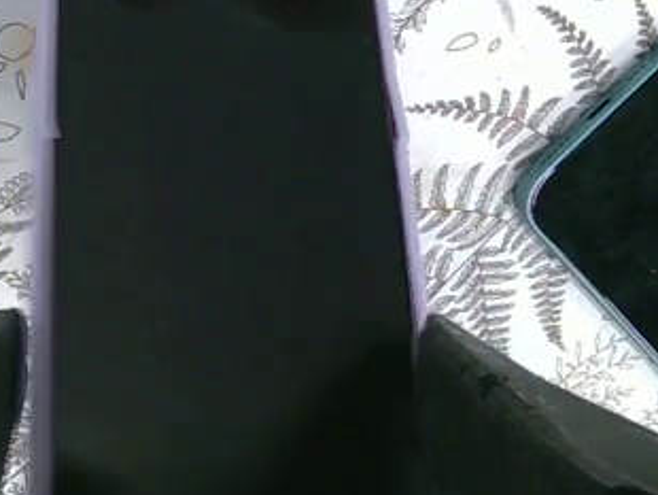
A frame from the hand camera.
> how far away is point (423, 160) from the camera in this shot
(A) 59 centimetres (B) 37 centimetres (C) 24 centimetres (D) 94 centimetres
C
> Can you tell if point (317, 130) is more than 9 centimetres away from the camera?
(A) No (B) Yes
B
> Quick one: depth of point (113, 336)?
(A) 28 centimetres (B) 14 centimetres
B
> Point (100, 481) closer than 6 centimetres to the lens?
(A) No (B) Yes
A
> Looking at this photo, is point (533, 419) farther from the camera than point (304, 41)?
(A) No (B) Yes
A
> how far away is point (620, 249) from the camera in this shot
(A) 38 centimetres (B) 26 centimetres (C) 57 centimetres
B
